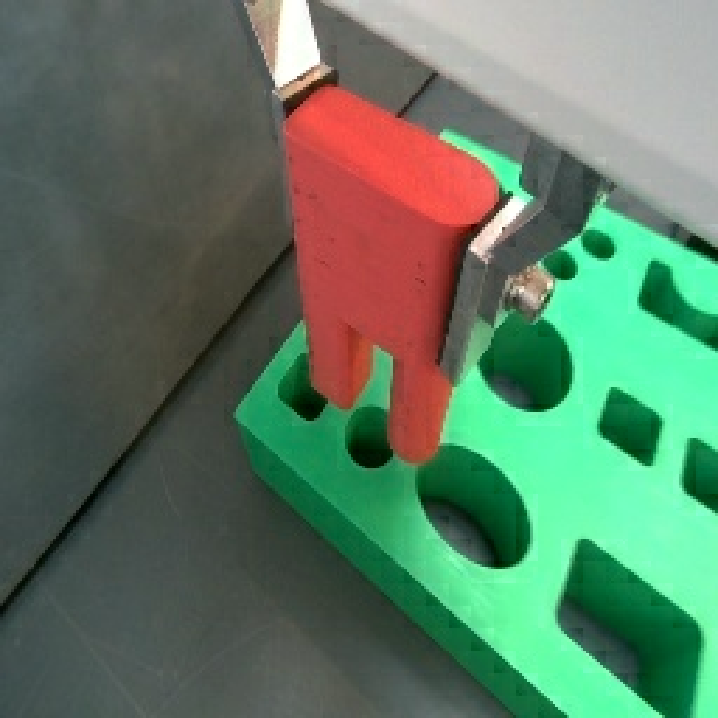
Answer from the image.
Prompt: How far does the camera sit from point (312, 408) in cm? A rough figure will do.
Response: 27 centimeters

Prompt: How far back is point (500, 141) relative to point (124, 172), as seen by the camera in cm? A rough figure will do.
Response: 15 centimeters

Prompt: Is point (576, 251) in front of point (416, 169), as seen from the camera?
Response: no

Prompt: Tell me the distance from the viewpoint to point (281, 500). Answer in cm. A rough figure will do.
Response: 25 centimeters

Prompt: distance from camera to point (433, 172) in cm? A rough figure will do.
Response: 12 centimeters

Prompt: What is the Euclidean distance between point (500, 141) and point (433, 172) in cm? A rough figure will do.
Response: 33 centimeters

